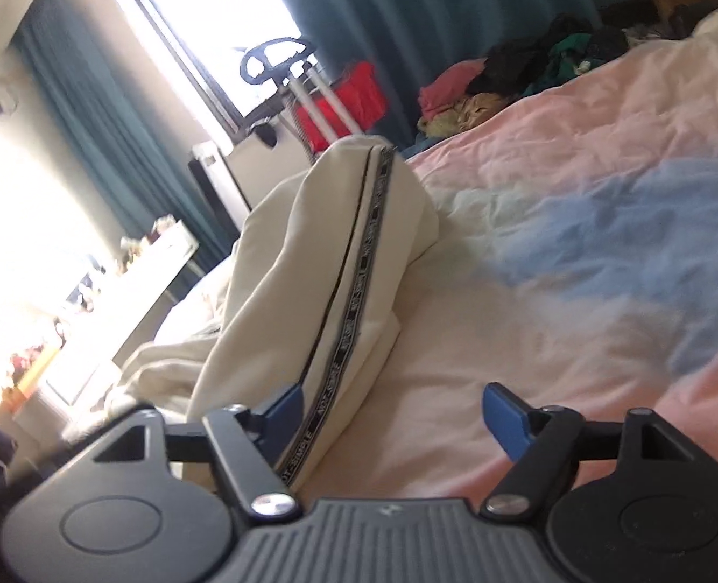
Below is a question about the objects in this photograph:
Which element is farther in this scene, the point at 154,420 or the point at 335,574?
the point at 154,420

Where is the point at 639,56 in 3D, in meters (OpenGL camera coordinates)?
(0.394, 0.345, -0.395)

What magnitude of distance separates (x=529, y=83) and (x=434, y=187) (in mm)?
842

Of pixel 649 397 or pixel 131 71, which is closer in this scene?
pixel 649 397

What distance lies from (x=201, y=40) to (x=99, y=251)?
1.17 m

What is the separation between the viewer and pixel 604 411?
17.1 cm

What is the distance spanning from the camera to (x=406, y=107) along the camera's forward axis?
1.45m

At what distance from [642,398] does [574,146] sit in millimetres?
334

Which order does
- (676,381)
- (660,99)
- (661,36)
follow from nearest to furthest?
(676,381) < (660,99) < (661,36)

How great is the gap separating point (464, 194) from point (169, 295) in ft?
6.36

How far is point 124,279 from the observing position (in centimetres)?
142.1

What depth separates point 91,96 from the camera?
1.57m

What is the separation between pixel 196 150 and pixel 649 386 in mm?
1193

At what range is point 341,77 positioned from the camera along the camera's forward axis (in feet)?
3.89

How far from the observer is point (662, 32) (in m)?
0.89

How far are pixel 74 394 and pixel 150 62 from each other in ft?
5.11

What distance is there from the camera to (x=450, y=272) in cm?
36.6

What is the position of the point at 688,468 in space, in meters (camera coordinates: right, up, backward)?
(0.061, -0.033, -0.050)

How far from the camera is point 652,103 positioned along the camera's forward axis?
1.168ft

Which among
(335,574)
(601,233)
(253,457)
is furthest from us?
(601,233)

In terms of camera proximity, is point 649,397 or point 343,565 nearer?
point 343,565

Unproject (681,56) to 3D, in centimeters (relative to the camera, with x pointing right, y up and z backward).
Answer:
(44.2, 33.9, -34.9)

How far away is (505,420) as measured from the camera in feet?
0.35
